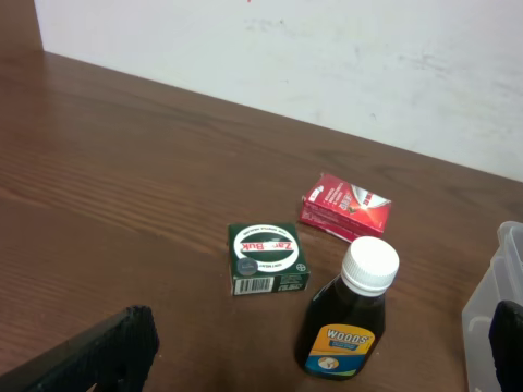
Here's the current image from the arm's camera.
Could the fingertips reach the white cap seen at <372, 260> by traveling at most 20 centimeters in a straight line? Yes.
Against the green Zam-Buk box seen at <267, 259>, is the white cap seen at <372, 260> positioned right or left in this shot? Right.
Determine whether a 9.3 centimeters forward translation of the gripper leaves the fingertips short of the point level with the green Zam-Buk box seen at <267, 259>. Yes.
